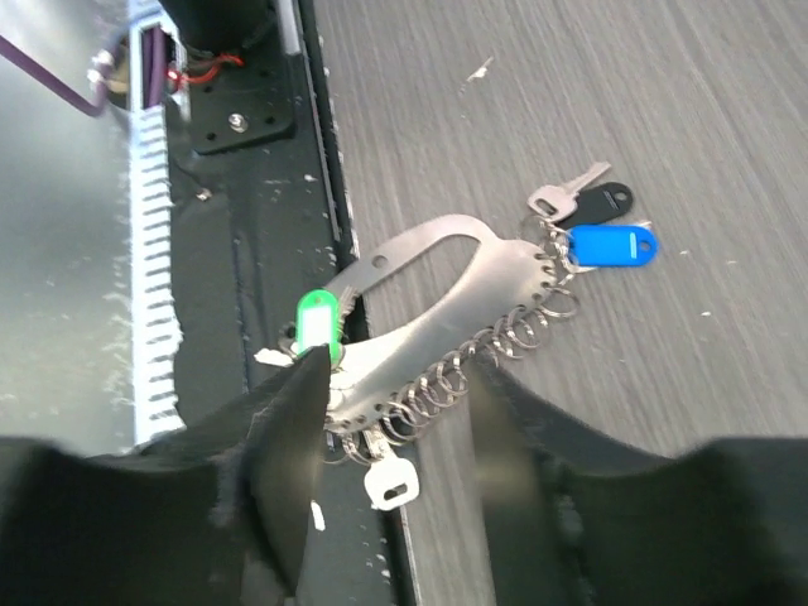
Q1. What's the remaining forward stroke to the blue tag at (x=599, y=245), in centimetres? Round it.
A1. 11 centimetres

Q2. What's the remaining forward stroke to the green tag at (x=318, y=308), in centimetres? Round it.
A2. 9 centimetres

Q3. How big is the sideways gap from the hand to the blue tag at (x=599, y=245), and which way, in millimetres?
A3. right 105 millimetres

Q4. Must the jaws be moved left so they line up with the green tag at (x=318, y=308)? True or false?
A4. true

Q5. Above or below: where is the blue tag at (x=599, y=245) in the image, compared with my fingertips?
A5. above

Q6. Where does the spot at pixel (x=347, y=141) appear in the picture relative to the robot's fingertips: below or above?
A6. above

